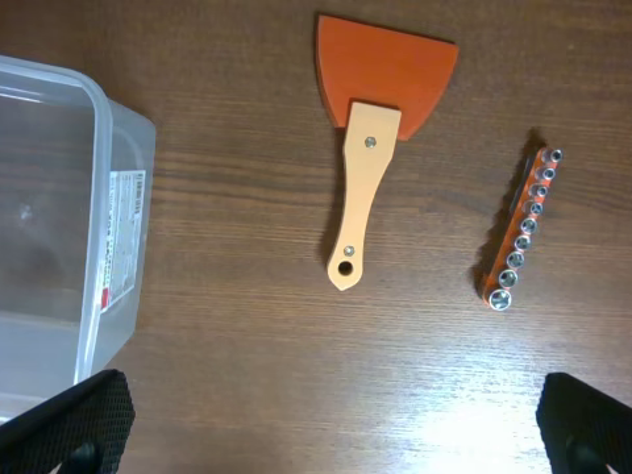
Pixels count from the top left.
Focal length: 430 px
Is the wooden handle at x=374, y=120 less than 0.4m away from the gripper tips or not? Yes
how far forward along the gripper's axis is the orange-bladed spatula at x=385, y=67 relative to the finger tips
[m] 0.241m
Tell me whether the hand should shift up or down, as the wrist camera sees it, to point at the orange-bladed spatula at x=385, y=67. Up
How far does the orange-bladed spatula at x=385, y=67 sit to either side of the jaws? [m] 0.036m to the right
